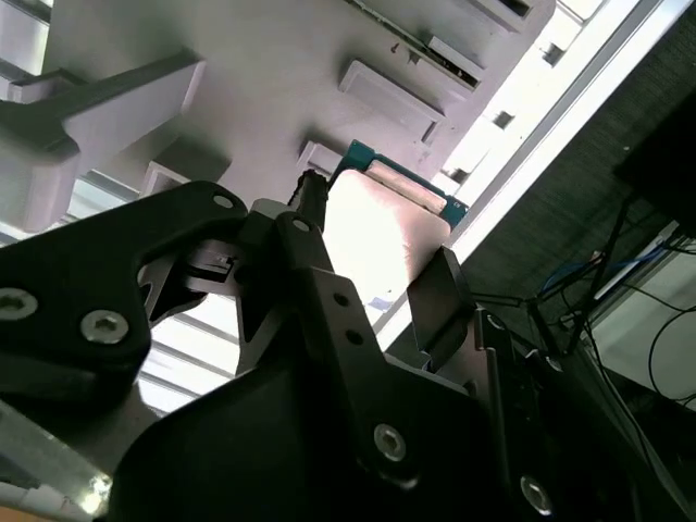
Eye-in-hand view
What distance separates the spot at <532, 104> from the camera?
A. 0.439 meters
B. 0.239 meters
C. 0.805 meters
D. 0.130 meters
B
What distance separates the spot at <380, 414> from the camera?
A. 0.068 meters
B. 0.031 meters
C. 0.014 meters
A
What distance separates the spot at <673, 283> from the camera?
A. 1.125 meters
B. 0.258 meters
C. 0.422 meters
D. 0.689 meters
A
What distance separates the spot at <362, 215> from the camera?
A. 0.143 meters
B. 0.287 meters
A
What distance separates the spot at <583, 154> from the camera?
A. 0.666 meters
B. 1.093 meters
B
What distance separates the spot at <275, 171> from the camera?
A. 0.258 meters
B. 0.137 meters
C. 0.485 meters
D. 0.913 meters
A
